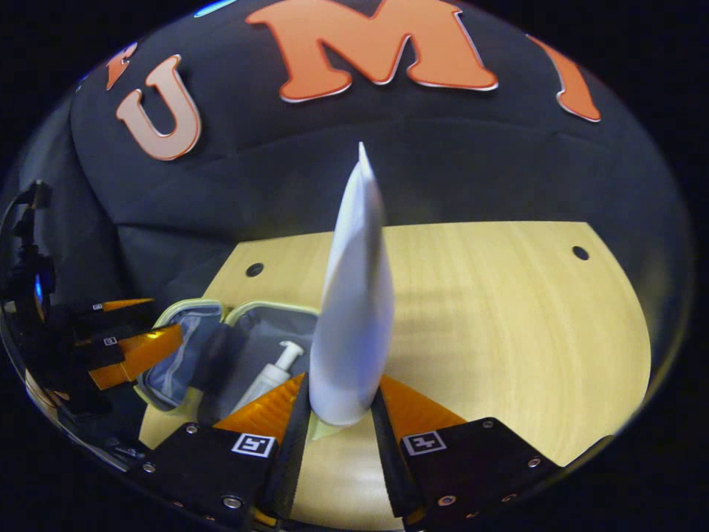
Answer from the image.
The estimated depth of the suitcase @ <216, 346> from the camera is 0.330 m.
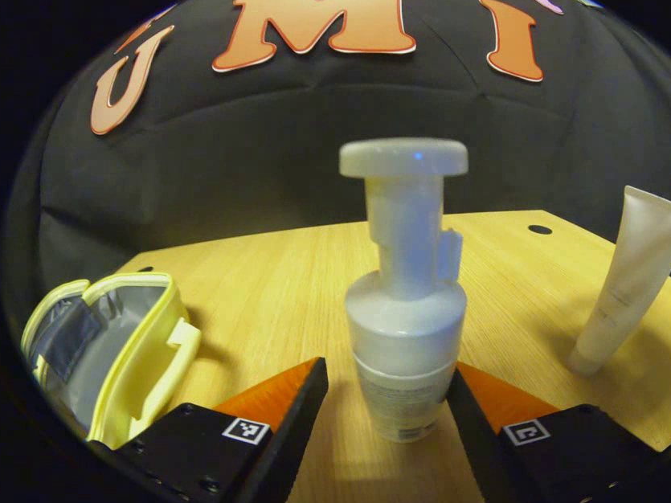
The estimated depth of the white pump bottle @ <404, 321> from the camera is 0.076 m.
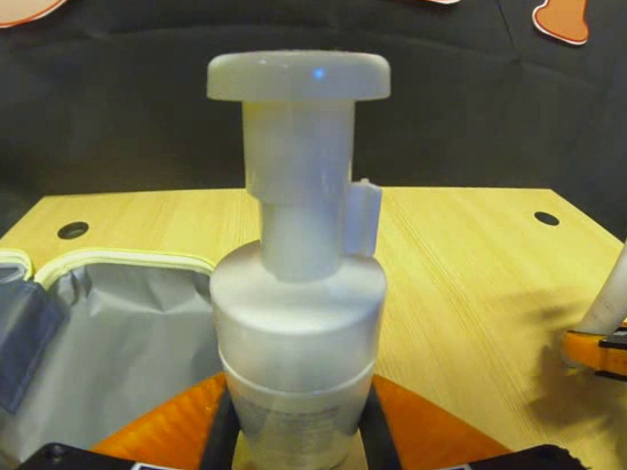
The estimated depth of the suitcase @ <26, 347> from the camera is 0.250 m.
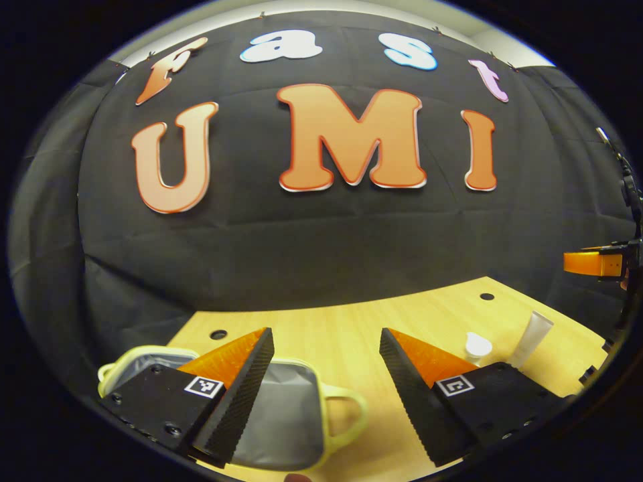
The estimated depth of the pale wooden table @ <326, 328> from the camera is 0.549 m.
